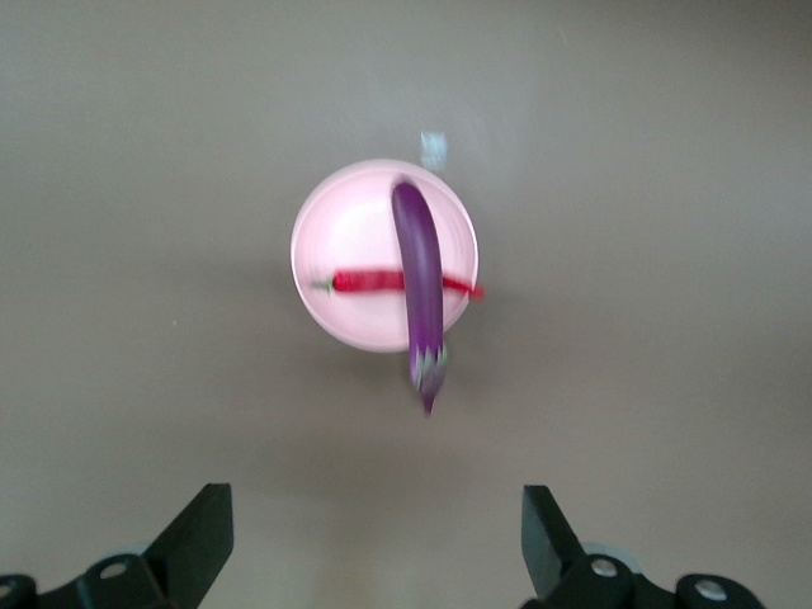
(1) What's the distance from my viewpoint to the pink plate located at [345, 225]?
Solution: 53 centimeters.
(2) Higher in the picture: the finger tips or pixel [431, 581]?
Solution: The finger tips.
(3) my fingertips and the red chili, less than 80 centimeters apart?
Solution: Yes.
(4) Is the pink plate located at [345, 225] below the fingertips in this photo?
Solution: No.
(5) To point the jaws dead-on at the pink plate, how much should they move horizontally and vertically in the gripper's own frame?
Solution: Left 6 centimeters; up 12 centimeters.
